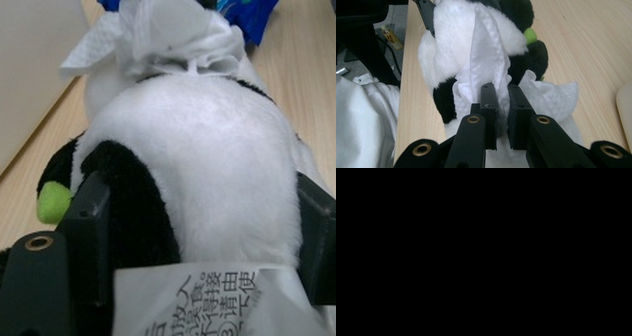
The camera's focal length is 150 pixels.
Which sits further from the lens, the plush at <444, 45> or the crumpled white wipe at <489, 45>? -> The plush.
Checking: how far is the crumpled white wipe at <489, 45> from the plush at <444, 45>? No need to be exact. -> Approximately 54 mm.
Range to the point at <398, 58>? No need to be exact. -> Approximately 1152 mm.
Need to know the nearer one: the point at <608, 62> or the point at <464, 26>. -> The point at <464, 26>.
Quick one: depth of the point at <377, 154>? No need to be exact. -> Approximately 270 mm.
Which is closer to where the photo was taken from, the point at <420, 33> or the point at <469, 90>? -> The point at <469, 90>.
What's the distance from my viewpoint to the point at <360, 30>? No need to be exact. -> Approximately 340 mm.
